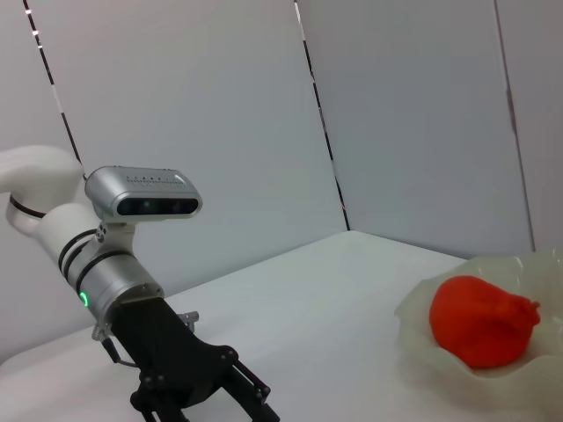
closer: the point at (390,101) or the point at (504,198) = the point at (504,198)
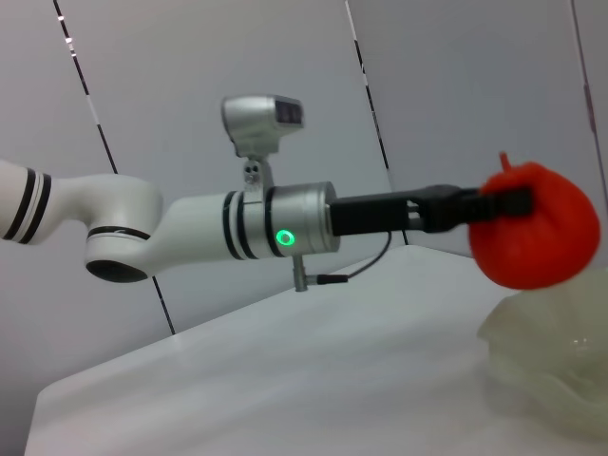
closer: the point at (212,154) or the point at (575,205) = the point at (575,205)
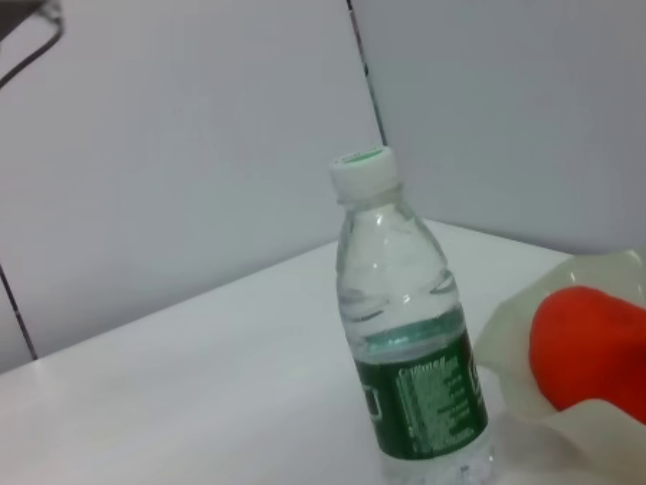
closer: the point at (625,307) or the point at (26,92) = the point at (625,307)
